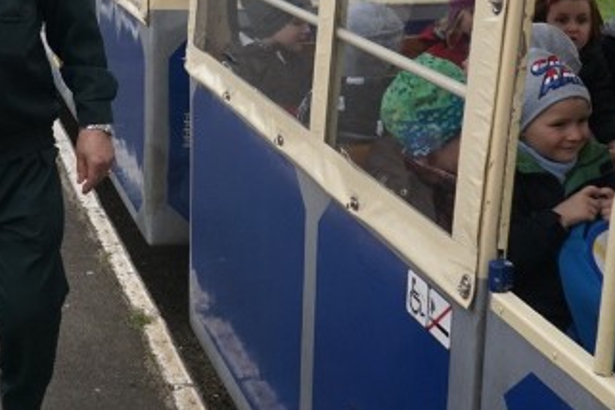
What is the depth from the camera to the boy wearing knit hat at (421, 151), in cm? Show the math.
Opposite edges: (428, 52), (411, 204)
Actual size across the line of sight ≈ 31.2 cm
Size in pixels = √((428 - 411)² + (204 - 52)²) = 153 px
Focal length ≈ 1110 px
Depth = focal length · actual size / size in pixels = 1110 · 31.2 / 153 = 226.4 cm
